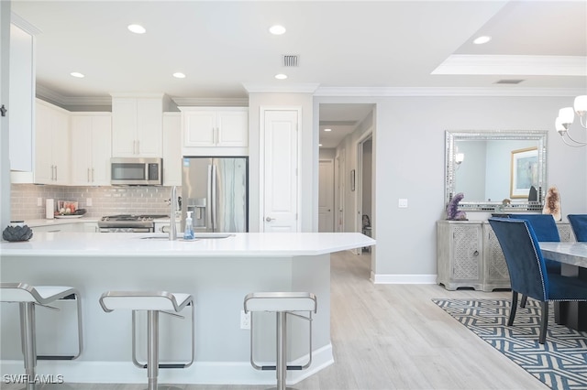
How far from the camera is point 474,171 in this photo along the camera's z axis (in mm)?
4512

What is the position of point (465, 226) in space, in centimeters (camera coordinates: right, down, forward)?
(215, 40, 415)

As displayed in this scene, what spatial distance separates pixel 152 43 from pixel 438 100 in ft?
11.8

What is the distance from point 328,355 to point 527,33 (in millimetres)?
3538

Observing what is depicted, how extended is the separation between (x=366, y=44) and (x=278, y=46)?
2.70 feet

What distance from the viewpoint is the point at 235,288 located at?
2.15 metres

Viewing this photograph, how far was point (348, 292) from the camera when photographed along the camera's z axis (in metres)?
4.18

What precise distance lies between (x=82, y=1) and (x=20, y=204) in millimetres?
3069

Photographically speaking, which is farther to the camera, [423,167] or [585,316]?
[423,167]

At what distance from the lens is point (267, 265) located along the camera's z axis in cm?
213

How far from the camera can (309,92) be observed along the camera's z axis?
429 cm

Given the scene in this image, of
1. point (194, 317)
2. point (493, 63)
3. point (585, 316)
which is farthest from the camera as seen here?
point (493, 63)

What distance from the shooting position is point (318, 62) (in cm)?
353

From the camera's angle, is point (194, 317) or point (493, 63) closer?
point (194, 317)

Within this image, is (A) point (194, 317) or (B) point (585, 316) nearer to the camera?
(A) point (194, 317)

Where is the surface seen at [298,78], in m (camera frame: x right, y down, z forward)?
(0.06, -1.41, 3.99)

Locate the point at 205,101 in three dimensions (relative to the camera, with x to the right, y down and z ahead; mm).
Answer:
(-1307, -1403, 4953)

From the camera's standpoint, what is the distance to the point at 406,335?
9.34 feet

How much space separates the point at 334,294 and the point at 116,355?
255 centimetres

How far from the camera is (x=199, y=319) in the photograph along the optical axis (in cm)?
216

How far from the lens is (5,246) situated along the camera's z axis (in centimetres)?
199

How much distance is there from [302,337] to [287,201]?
2218mm

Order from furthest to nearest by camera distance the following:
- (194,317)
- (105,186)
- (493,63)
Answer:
1. (105,186)
2. (493,63)
3. (194,317)
